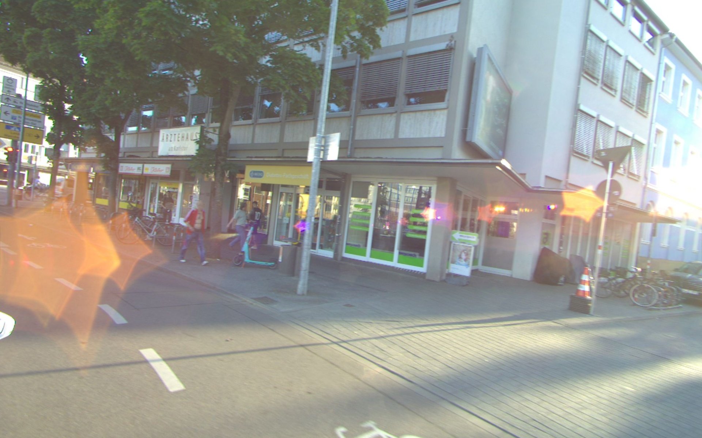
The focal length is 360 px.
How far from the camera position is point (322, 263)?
1189cm

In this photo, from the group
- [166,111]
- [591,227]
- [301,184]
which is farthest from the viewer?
[591,227]

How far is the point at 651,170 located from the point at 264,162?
64.5ft

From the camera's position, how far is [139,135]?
22.0m

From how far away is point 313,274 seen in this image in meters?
9.84

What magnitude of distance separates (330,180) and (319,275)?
6635 millimetres

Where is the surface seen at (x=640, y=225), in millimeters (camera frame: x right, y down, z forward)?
(14638, -182, 18325)

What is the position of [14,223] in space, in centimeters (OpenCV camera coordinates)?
(-1312, -20, 1399)

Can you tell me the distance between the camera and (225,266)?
946cm

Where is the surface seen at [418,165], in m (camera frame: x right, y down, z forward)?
(1.71, -1.58, 9.40)

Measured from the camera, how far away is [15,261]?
7378 mm

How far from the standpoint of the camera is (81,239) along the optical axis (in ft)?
37.0

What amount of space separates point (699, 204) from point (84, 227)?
3396cm

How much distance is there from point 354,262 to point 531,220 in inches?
269

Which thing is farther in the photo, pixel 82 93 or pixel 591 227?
pixel 591 227

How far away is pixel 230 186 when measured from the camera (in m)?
17.2

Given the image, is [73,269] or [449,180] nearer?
[73,269]

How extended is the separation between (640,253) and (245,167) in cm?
2034

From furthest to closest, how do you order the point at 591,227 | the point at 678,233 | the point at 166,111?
the point at 678,233
the point at 591,227
the point at 166,111

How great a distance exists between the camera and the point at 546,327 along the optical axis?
7108mm

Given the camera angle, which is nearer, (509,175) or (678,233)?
(509,175)

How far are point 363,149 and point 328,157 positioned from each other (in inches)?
224

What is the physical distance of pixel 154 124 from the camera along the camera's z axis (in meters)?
21.0
